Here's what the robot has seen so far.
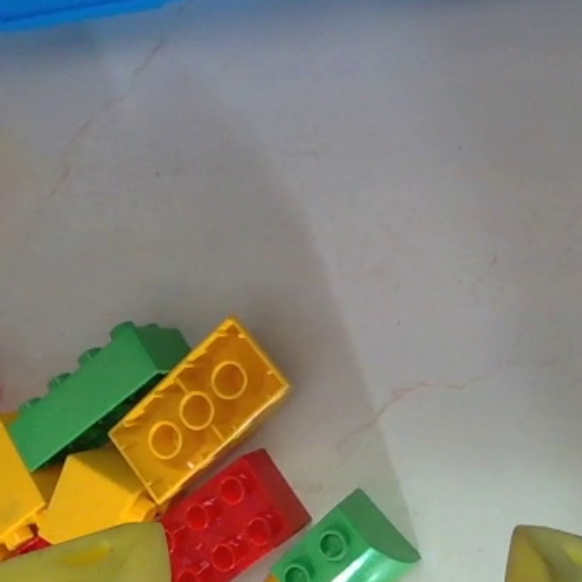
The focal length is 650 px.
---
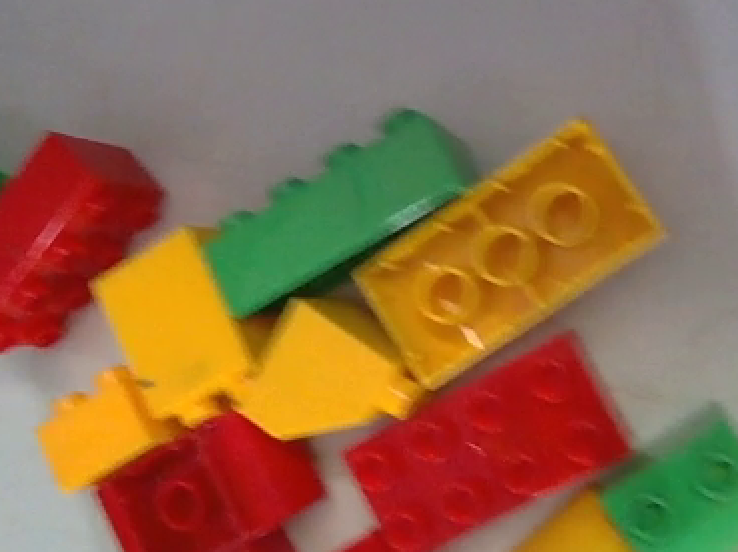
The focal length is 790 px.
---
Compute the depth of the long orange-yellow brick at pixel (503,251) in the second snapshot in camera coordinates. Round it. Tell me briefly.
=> Around 18 centimetres.
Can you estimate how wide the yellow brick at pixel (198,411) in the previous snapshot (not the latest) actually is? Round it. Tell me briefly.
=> Probably around 3 centimetres.
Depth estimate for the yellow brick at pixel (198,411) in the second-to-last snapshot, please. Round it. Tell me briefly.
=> That's 22 centimetres.
